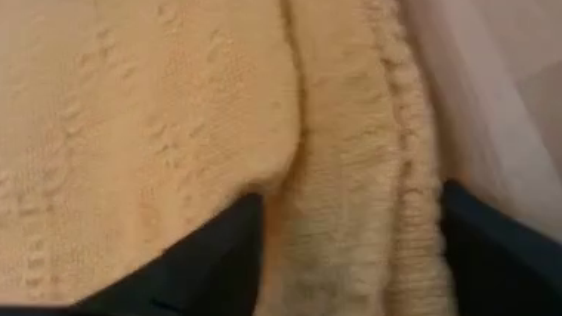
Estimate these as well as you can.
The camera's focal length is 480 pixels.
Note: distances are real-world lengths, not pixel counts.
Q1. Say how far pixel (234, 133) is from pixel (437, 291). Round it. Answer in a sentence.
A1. Pixel (234, 133) and pixel (437, 291) are 6 cm apart.

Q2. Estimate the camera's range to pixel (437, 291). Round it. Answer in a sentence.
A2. The picture puts pixel (437, 291) at a depth of 10 cm.

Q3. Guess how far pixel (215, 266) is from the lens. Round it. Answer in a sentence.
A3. The z-distance from the camera to pixel (215, 266) is 7 cm.

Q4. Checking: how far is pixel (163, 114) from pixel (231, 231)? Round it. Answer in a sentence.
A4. Pixel (231, 231) lies at a distance from pixel (163, 114) of about 6 cm.

